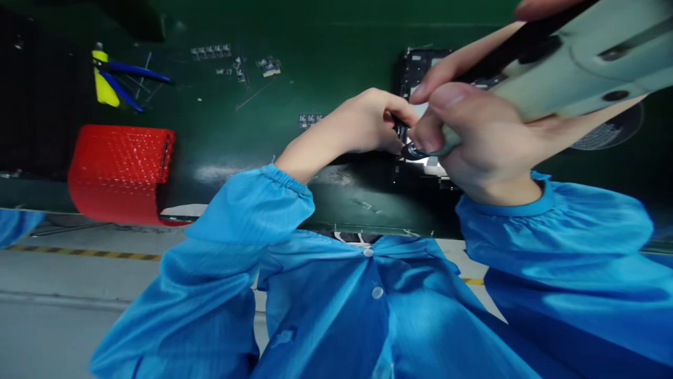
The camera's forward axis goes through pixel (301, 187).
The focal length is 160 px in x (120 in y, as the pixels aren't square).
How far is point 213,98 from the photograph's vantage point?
0.790ft

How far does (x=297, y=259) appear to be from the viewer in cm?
36.8

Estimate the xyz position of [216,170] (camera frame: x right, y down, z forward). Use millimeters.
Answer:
(-126, -33, 243)

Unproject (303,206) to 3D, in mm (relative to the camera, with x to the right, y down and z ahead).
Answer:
(2, 27, 176)

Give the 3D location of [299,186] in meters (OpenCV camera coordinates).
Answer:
(-0.002, -0.001, 0.156)

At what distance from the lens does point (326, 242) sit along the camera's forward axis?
36.3cm

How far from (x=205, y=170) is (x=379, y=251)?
0.380 m

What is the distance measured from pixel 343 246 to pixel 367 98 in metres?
0.343

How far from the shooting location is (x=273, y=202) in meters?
0.146

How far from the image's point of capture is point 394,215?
0.230 meters

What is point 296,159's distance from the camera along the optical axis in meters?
0.152

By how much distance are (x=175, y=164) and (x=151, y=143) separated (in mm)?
43

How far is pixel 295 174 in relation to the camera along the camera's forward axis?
155 millimetres

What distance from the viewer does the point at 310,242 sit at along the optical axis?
371 mm

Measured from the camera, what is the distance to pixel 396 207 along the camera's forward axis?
22.8cm
